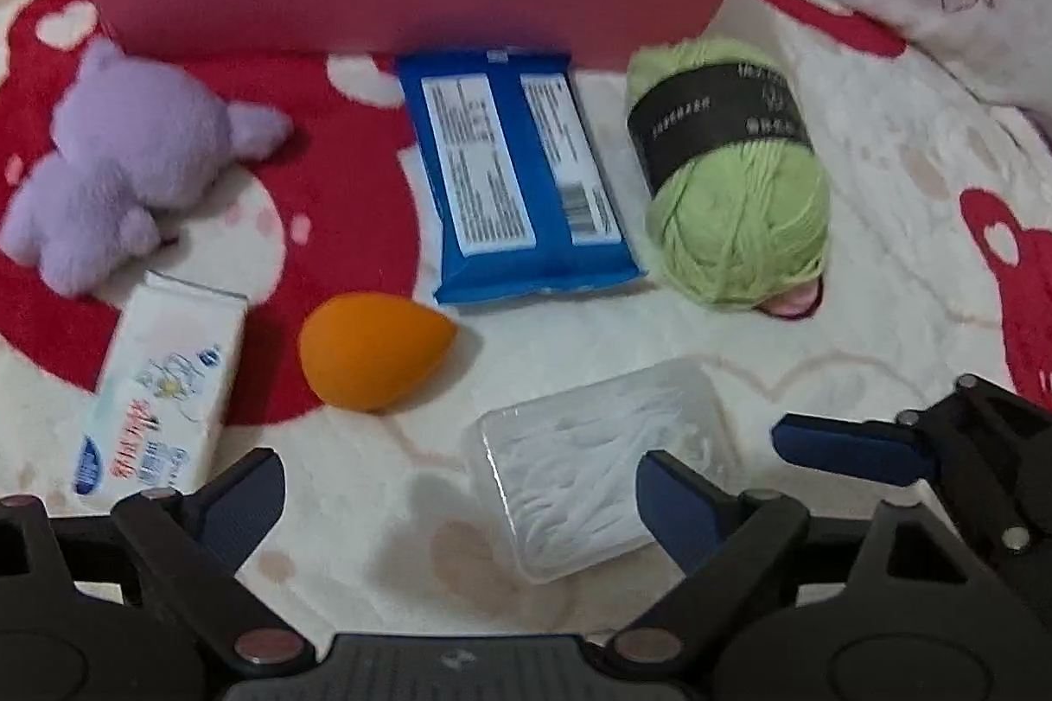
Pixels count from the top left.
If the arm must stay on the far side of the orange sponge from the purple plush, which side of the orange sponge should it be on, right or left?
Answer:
Right
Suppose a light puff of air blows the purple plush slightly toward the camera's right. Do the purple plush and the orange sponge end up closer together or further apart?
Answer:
Closer together
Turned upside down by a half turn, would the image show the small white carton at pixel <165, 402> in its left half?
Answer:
No
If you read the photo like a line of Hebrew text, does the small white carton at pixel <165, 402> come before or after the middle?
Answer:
After
